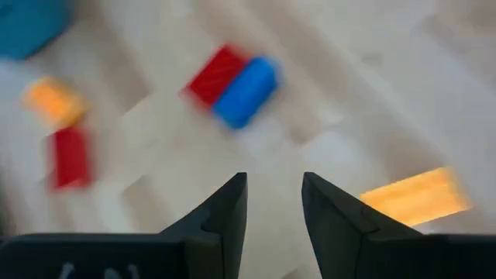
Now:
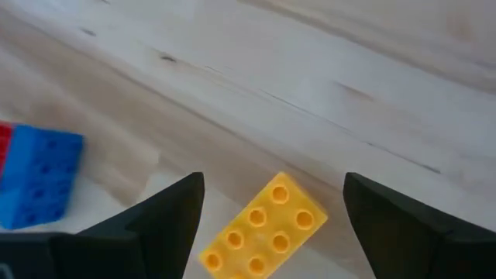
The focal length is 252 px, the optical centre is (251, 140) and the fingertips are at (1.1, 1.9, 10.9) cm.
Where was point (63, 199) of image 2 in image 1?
[247, 118]
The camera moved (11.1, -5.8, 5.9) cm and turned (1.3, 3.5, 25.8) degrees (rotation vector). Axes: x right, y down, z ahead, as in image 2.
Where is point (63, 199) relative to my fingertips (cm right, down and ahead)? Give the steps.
Match in image 1: (247, 118)
Lens distortion: small
With the camera's turn undone = (247, 118) rotated by (-1.3, -3.5, -25.8) degrees = (224, 131)
Disparity in x = 224 - 63 = 161 px
Pixels from centre = 224 - 251 = -27 px
Depth = (focal length · move right - pixels from centre · move ahead) / disparity = (252 · 11.1 - (-27) · 5.9) / 161 = (2797.2 - (-159.3)) / 161 = 2956.5 / 161 = 18.4 cm
Right of the camera ≈ -13.9 cm
Down from the camera ≈ 4.4 cm
Offset = (right, down, depth) - fingertips = (-13.9, 4.4, 18.4) - (1.1, 1.9, 10.9) = (-15.0, 2.5, 7.5) cm
Between the fingers? no
